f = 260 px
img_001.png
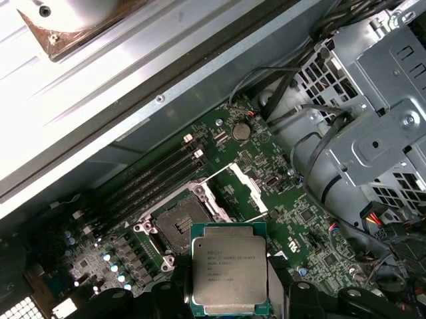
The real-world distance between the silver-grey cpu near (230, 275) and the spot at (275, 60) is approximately 23 cm.
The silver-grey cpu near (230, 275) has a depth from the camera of 15 cm.
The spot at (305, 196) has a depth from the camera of 30 cm.
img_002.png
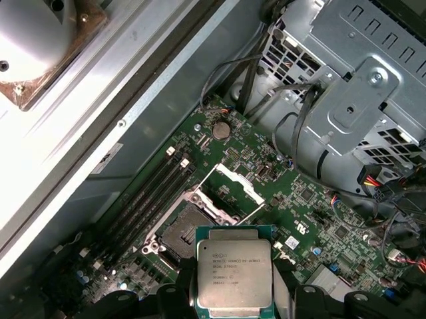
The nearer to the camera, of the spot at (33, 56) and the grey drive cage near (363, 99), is the grey drive cage near (363, 99).
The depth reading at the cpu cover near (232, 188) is 30 cm.
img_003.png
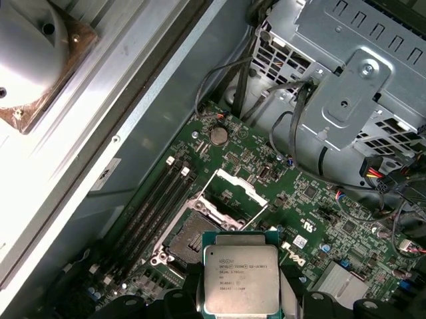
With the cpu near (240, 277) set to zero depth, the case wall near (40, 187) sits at 19 cm.
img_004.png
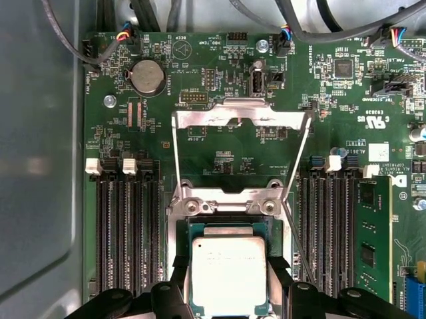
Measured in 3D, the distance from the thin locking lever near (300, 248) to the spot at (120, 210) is 11 cm.
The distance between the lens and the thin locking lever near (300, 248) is 16 cm.
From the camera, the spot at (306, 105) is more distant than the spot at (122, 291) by 6 cm.
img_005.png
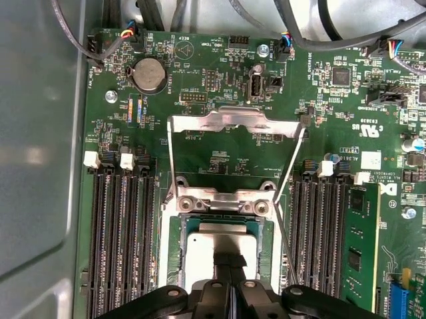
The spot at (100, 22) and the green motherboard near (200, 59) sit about 7 cm from each other.
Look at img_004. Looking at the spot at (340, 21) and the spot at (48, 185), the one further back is the spot at (340, 21).
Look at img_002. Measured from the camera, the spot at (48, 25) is 29 cm away.
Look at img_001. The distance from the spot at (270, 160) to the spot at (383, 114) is 12 cm.
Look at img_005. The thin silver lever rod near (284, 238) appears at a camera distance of 17 cm.
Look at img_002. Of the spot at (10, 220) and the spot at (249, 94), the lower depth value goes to the spot at (10, 220).
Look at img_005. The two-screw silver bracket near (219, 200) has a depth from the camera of 16 cm.
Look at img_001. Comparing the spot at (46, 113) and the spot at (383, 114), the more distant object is the spot at (46, 113).
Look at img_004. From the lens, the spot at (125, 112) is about 16 cm away.
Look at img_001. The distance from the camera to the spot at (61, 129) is 32 cm.
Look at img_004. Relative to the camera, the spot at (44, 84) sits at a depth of 13 cm.
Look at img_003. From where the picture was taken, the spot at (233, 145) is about 31 cm away.
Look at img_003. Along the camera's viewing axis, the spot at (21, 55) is 28 cm out.
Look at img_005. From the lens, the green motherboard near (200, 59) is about 17 cm away.
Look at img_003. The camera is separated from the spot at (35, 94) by 32 cm.
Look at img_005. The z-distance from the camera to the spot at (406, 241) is 17 cm.
